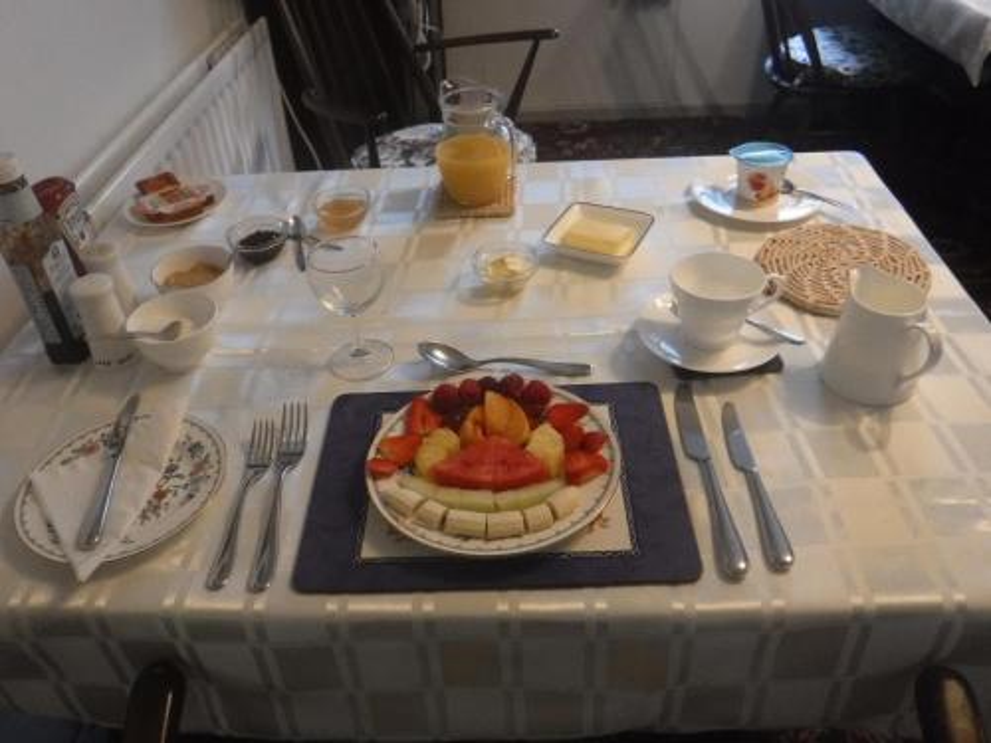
Between the plate of fruit at (492, 466) and the blue placemat at (536, 569), the bigger item is the blue placemat.
Based on the photo, the length of the floral patterned plate at (159, 508) is estimated at 7 inches.
The white fruit plate at (520, 543) is roughly 7 inches across.
In camera coordinates, the plate of fruit at (492, 466) has a depth of 34 inches.
The table knife at (714, 492) appears at a camera distance of 35 inches.
The direct distance between the table knife at (714, 492) and the plate of fruit at (492, 466) works out to 7 inches.
